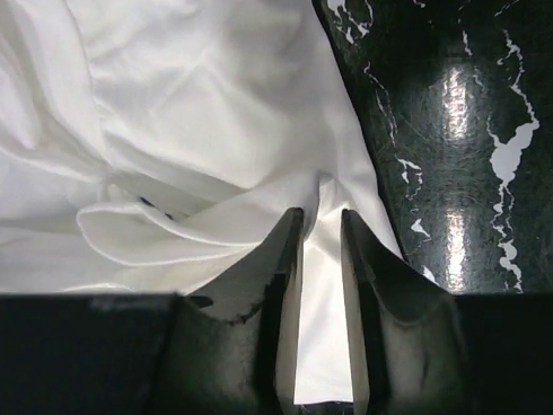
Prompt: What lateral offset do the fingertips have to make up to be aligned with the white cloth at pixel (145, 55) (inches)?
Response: Around 2.4 in to the left.

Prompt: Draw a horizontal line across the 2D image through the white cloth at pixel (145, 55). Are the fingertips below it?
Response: Yes.

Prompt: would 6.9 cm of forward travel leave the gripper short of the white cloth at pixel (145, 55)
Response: no

